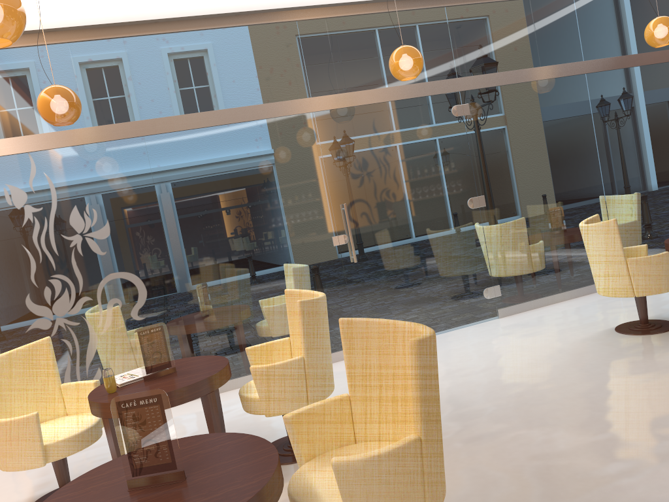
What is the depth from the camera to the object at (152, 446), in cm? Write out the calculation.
Edge pixels: (138, 392), (158, 485)
True size across the line of sight ≈ 33.5 cm
Size in pixels = √((158 − 138)² + (485 − 392)²) = 95 px
Focal length ≈ 580 px
Depth = focal length × true size / size in pixels = 580 × 33.5 / 95 = 204.5 cm
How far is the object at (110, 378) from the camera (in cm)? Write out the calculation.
Edge pixels: (106, 368), (112, 393)
True size across the line of sight ≈ 15.6 cm
Size in pixels = √((112 − 106)² + (393 − 368)²) = 26 px
Depth = focal length × true size / size in pixels = 580 × 15.6 / 26 = 348.0 cm
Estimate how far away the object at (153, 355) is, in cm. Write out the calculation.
Edge pixels: (149, 325), (160, 377)
True size across the line of sight ≈ 33.4 cm
Size in pixels = √((160 − 149)² + (377 − 325)²) = 53 px
Depth = focal length × true size / size in pixels = 580 × 33.4 / 53 = 365.5 cm
